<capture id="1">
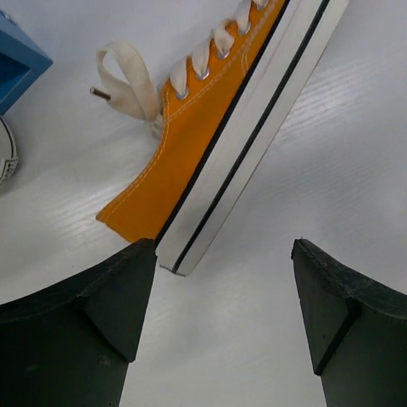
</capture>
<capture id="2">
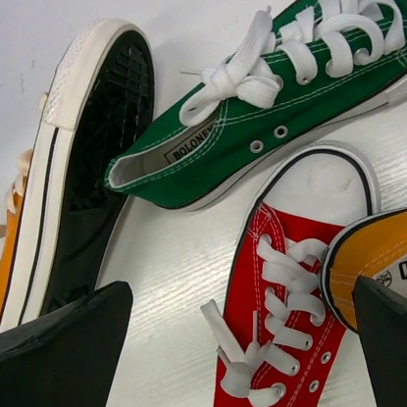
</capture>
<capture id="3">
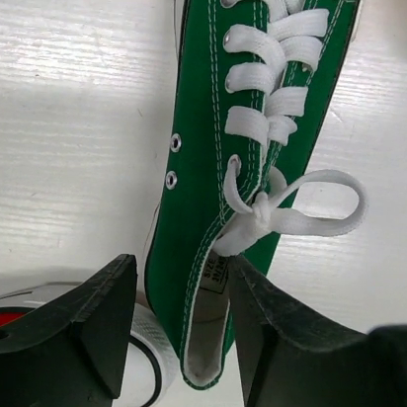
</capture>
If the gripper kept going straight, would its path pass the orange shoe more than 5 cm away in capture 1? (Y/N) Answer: N
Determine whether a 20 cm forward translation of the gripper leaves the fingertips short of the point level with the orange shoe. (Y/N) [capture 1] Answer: N
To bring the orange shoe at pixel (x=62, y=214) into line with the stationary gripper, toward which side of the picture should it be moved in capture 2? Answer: right
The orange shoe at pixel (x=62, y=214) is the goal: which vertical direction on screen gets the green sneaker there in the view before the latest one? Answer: down
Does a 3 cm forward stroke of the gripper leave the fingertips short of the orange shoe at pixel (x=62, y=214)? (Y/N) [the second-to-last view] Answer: Y
